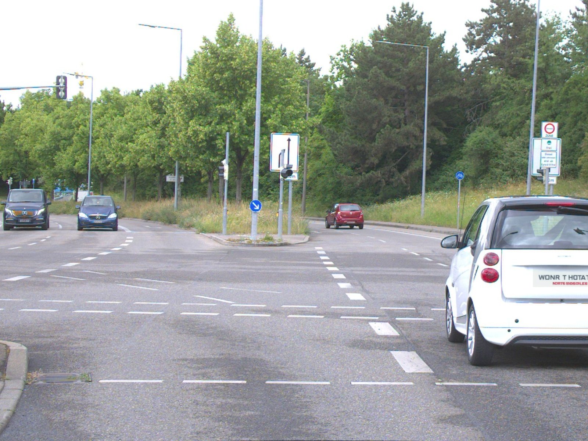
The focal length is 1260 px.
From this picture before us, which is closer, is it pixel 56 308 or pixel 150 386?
pixel 150 386

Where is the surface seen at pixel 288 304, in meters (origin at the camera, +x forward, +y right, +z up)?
(18.45, -0.08, -1.22)

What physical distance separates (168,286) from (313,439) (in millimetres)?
14518

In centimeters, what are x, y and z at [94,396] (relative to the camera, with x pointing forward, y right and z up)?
(959, -152, -133)

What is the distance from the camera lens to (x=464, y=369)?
11.2m

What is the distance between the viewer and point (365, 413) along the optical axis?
29.5 feet

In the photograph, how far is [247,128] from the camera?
60883 millimetres

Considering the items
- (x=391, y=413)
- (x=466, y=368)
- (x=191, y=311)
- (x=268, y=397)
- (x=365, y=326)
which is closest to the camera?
(x=391, y=413)

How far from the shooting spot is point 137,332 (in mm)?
13927

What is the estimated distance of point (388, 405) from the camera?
367 inches

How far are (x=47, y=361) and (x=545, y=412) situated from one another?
15.5 feet

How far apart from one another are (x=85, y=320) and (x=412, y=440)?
7973 mm

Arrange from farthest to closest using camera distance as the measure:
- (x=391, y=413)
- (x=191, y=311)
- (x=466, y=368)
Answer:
(x=191, y=311), (x=466, y=368), (x=391, y=413)

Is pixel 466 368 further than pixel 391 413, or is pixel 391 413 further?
pixel 466 368

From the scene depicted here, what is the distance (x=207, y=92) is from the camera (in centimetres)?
6156

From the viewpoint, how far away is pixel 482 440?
7.98 metres

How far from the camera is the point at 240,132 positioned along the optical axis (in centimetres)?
6111

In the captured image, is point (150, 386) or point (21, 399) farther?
point (150, 386)

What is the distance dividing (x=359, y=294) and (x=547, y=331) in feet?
32.6

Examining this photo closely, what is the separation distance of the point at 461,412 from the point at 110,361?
3682 millimetres

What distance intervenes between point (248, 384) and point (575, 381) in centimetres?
281

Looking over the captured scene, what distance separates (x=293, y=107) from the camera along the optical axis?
62.3 m

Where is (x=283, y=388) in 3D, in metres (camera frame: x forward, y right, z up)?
(10.06, -0.08, -1.33)
